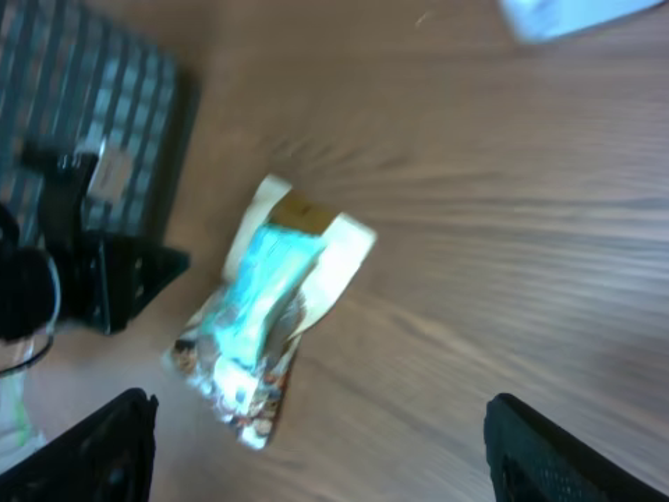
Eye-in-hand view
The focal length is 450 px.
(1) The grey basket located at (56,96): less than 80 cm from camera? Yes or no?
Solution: Yes
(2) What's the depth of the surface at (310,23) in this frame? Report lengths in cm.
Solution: Approx. 46.9 cm
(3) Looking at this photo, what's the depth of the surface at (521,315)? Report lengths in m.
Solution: Approx. 0.304 m
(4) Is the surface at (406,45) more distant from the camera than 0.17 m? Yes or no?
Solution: Yes
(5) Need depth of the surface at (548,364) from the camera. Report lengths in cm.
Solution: Approx. 29.0 cm
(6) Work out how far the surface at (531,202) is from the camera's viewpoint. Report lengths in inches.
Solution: Approx. 12.2 in
